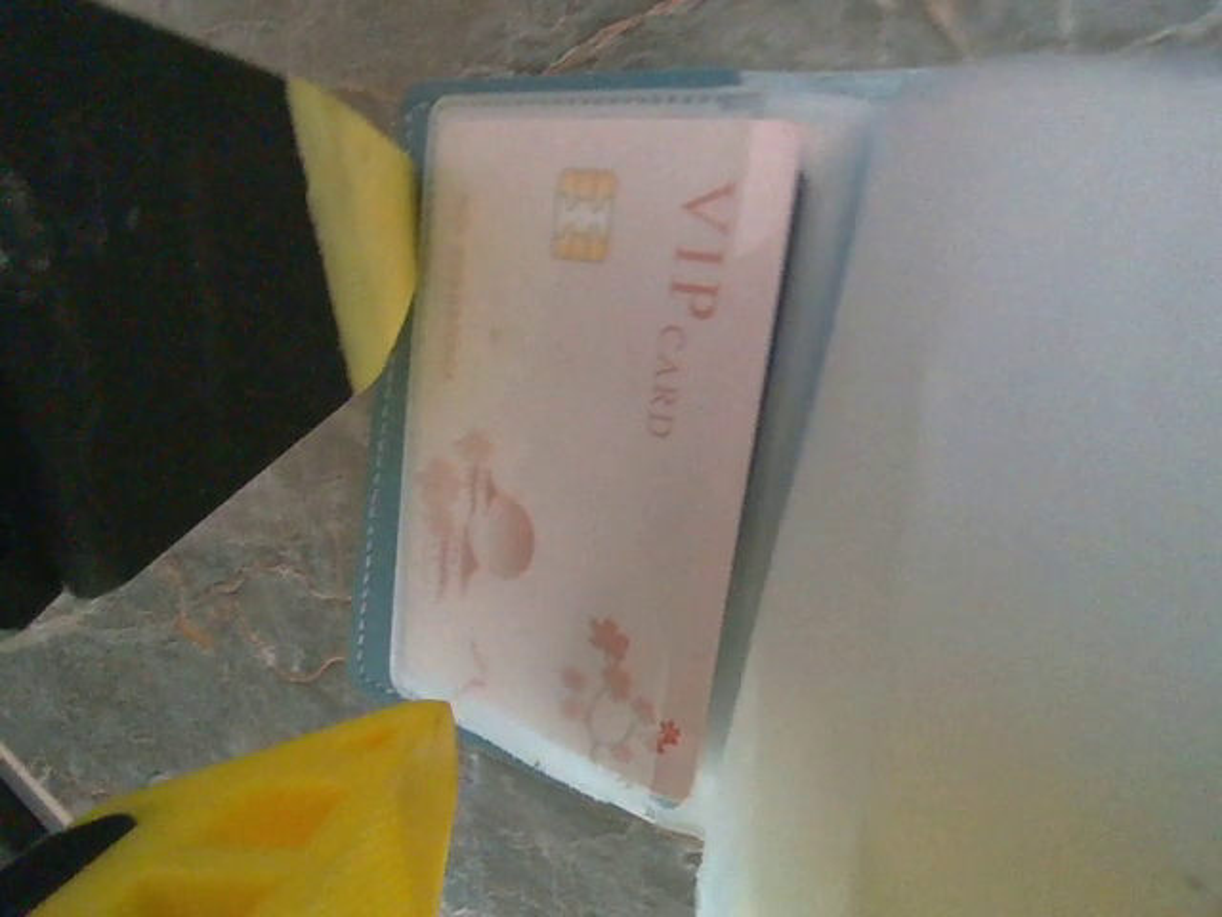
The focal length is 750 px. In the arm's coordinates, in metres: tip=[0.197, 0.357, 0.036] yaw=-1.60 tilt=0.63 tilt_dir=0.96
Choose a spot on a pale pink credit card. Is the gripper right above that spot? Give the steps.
Pale pink credit card: pixel (592, 335)
Spot straight below the gripper: (646, 712)
Offset right in the picture ≈ -0.007 m
Offset up in the picture ≈ 0.049 m
Picture right, in the arm's axes = (cos(yaw), sin(yaw)) = (cos(-1.60), sin(-1.60)) = (-0.029, -1.000)
Picture up, in the arm's axes = (-sin(yaw), cos(yaw)) = (1.000, -0.029)
Move = offset right × picture right + offset up × picture up = -0.007 × (-0.029, -1.000) + 0.049 × (1.000, -0.029) = (0.049, 0.006) m
Goal = tip + move = (0.197, 0.357) + (0.049, 0.006) = (0.246, 0.363) m
Length of the move = √(0.049² + 0.006²) = 0.049 m
Lined up (within 0.02 m)? 0.049 ≥ 0.02, so no
